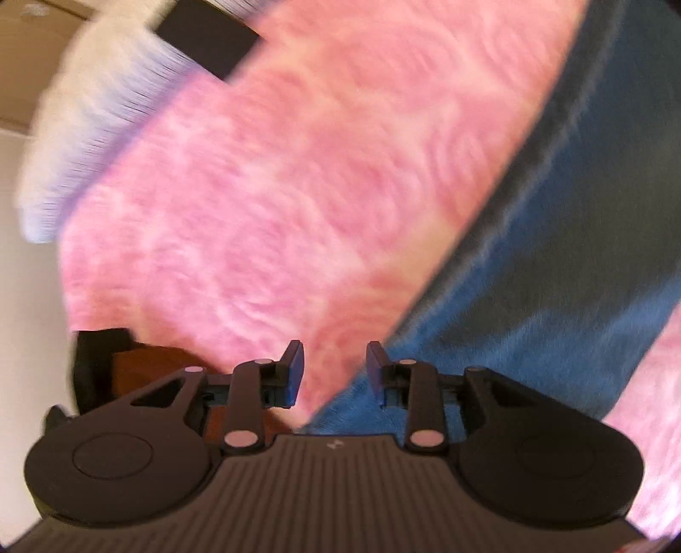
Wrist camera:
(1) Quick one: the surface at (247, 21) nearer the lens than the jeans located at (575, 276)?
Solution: No.
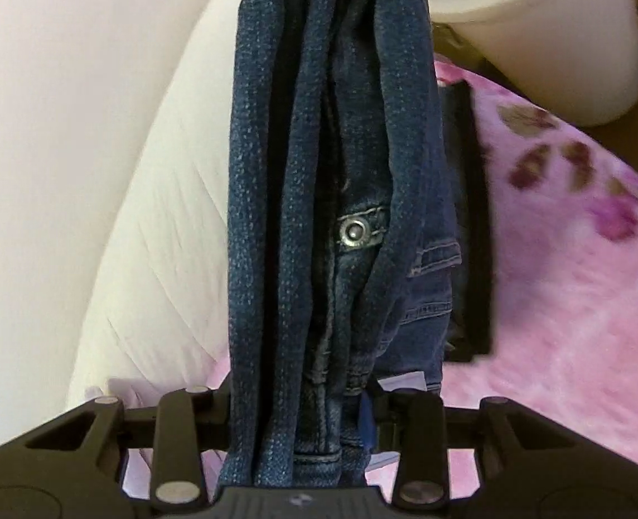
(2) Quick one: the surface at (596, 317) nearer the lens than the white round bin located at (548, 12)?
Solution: Yes.
